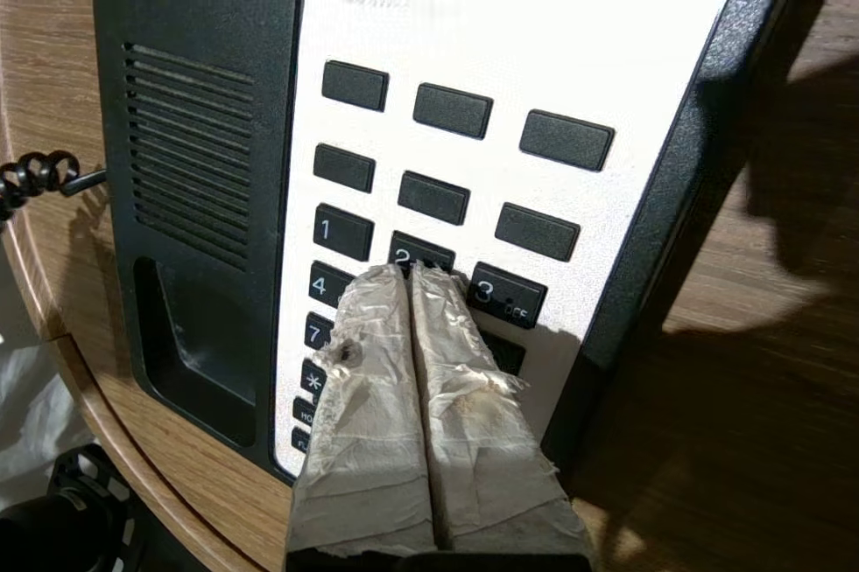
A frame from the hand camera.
Question: If the arm slides the keypad to the left in the image, does that move it toward or away from the black phone handset?
Answer: toward

Question: If a grayscale depth render shows close things white and distant things black, which would be whiter, the keypad or the black phone handset?
Answer: the keypad

Question: In a mirrored copy of the camera image, which side of the black phone handset would the keypad appear on: right or left?
Answer: left

Question: Pulled directly away from the camera, would the black phone handset lead the way ahead of the keypad?
Answer: yes

Question: A scanner reads this picture one horizontal line at a time, beginning with the top line. Which of the keypad or the black phone handset does it reach first?
Answer: the black phone handset

